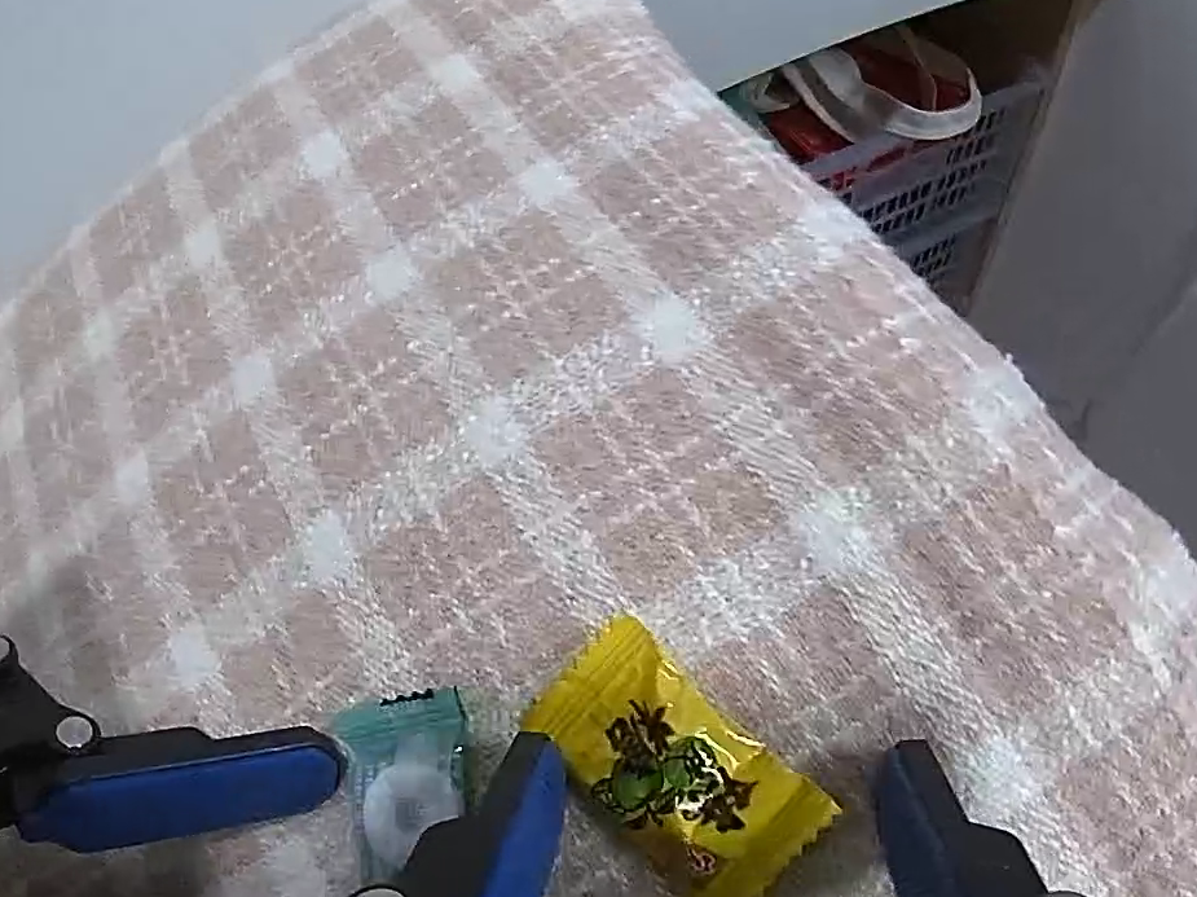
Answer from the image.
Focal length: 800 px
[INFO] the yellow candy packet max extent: 46mm
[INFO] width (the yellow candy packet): 23mm
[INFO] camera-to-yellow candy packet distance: 117mm
